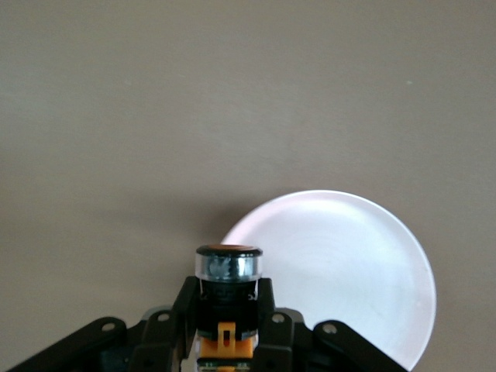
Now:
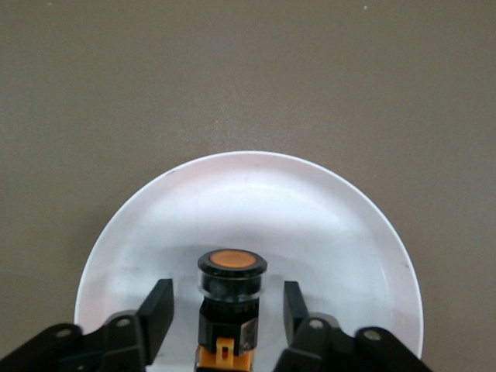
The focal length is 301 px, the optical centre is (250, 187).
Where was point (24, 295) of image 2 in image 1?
[161, 275]
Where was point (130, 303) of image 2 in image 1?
hidden
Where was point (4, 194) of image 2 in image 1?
[147, 207]
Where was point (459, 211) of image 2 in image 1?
[469, 232]
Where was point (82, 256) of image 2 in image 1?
hidden
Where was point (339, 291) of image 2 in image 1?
[378, 283]
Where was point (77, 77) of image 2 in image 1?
[198, 126]
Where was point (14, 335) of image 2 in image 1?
[155, 300]
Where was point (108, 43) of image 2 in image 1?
[220, 101]
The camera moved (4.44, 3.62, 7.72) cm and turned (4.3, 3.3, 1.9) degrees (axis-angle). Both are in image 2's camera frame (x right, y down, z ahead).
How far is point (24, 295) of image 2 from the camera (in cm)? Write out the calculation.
Match in image 1: (161, 275)
Lens distortion: small
Without the rotation = (161, 275) rotated by (-4.3, -3.3, -1.9) degrees = (143, 305)
Shift in x = 143 - 24 = 119 px
Pixels from centre = 143 - 250 = -107 px
Depth = (focal length · move right - pixels from centre · move ahead) / shift = (301 · 4.44 - (-107) · 7.72) / 119 = (1336.44 - (-826.04)) / 119 = 2162.48 / 119 = 18.2 cm
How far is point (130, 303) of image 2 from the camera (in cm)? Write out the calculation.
Match in image 1: hidden, so can't triangulate
Estimated depth ≈ 16.9 cm
